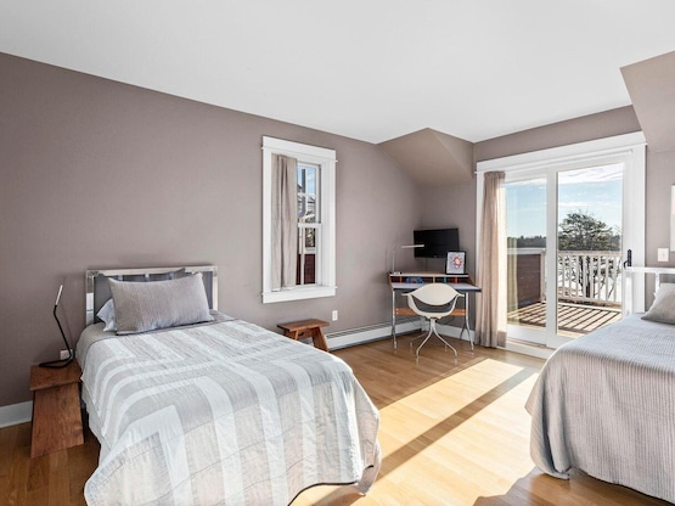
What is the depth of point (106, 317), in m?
2.809
